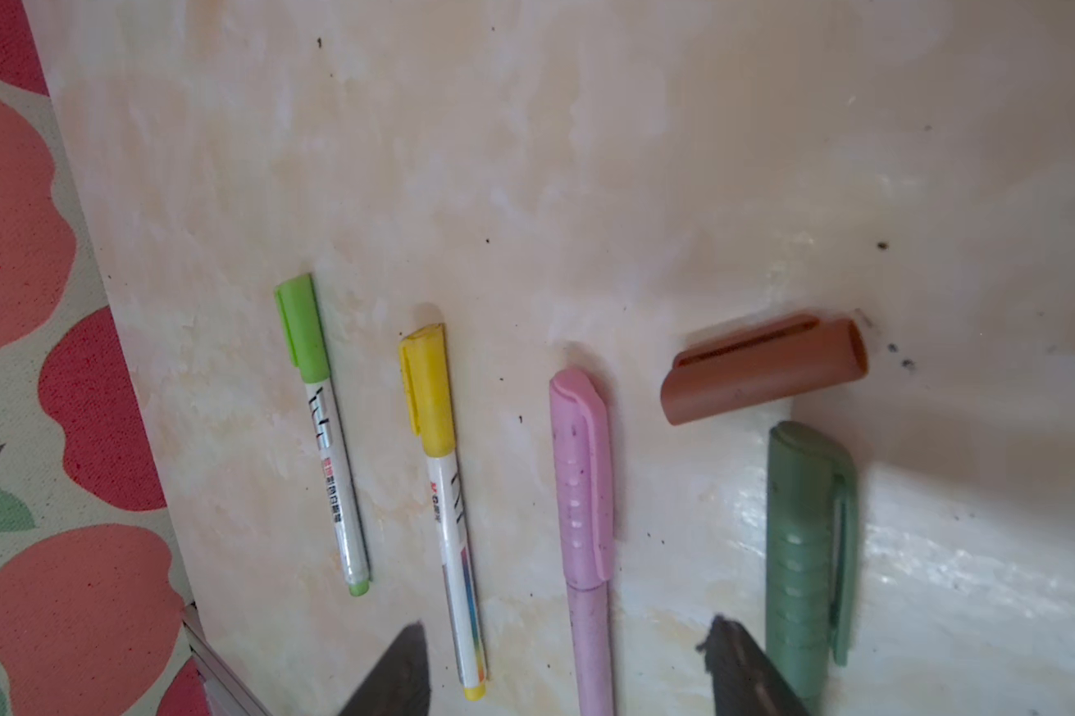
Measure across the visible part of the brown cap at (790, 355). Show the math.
True size ≈ 4.1 cm
Opposite edges: (661, 388), (862, 337)
Size in the image = √((862 - 661)² + (388 - 337)²) = 207 px
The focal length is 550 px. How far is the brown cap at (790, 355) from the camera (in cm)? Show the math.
Depth = focal length · true size / size in the image = 550 · 4.1 / 207 = 10.9 cm
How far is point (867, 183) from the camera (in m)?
0.099
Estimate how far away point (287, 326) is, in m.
0.226
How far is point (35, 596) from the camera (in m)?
0.449
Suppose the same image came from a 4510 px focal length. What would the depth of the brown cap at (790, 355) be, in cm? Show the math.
Depth = focal length · true size / size in the image = 4510 · 4.1 / 207 = 89.3 cm
